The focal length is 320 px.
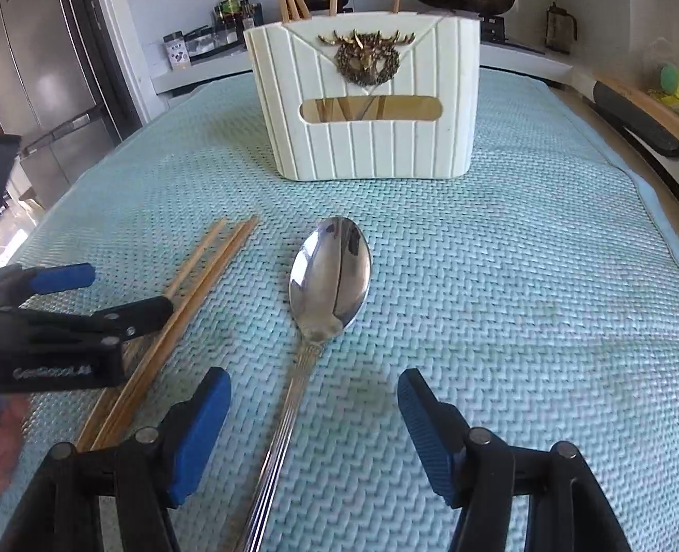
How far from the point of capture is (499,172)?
0.23 meters

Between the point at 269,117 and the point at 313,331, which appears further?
the point at 269,117

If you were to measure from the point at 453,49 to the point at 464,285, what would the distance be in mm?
145

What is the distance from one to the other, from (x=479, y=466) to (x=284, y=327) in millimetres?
111

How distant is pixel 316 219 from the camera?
0.662 feet

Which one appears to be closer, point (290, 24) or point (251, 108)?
point (290, 24)

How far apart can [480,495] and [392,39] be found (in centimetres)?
21.2

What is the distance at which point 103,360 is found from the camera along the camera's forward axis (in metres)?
0.09

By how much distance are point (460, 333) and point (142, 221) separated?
260mm

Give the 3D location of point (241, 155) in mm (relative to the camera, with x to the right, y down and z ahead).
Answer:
(-95, -120, 287)

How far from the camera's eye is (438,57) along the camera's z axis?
6.15 inches

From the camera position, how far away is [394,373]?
132 millimetres

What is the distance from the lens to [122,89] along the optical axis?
577mm

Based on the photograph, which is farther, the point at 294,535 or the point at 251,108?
the point at 251,108

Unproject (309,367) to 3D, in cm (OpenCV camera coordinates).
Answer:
(-1.3, 4.0, 13.7)

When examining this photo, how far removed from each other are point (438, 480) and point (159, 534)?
0.07 metres

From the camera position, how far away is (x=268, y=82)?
0.18m

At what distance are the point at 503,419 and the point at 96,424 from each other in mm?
197

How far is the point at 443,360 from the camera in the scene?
134mm

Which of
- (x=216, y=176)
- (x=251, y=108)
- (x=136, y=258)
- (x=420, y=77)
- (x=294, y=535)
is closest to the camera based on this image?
(x=294, y=535)

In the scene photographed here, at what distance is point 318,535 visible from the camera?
88 millimetres

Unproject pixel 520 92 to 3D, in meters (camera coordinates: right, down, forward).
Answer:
(0.310, -0.307, 0.404)

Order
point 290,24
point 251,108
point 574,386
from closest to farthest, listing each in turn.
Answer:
point 574,386
point 290,24
point 251,108
